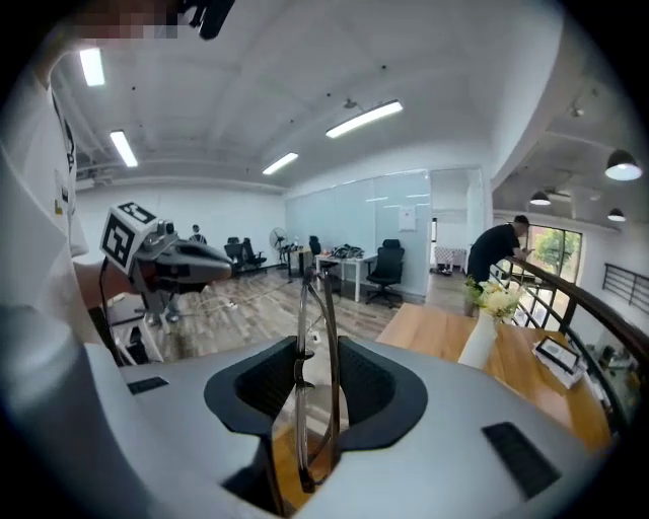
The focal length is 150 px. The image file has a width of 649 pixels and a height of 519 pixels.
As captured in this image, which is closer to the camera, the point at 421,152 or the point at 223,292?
the point at 421,152

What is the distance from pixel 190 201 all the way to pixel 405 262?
18.339 feet

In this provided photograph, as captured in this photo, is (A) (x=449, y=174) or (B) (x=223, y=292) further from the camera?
(B) (x=223, y=292)

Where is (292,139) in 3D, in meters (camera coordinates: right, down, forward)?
(-0.739, -3.045, 3.214)

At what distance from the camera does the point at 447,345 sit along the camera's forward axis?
20.04 inches

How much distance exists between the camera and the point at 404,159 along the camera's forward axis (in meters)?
2.51

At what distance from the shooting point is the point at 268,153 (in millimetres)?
3779

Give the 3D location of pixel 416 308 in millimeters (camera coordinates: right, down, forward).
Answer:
(579, 291, 842)

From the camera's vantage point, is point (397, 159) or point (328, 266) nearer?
point (397, 159)

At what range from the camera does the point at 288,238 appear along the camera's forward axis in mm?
5282

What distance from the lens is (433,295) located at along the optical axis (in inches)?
107.06

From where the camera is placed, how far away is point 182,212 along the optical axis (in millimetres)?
3201

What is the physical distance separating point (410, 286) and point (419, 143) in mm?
2861

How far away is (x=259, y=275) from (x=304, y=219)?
7.115 feet

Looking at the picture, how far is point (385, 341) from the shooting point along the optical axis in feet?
1.99

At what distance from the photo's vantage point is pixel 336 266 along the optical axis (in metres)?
4.02

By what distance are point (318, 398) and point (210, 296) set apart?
3.00 meters
